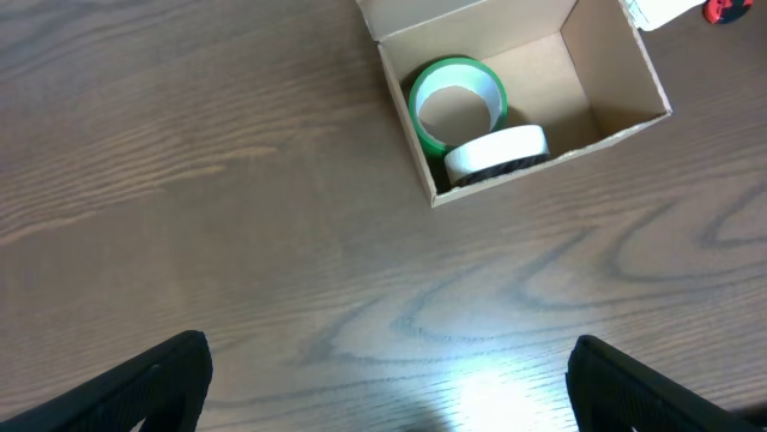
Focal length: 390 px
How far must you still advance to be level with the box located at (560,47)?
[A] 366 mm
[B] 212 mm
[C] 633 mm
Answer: A
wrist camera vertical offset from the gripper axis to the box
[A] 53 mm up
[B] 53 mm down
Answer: A
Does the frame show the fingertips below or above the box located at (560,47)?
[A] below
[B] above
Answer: A
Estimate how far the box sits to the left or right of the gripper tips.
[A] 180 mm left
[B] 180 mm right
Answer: B
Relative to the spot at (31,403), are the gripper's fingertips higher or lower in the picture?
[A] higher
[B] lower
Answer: A
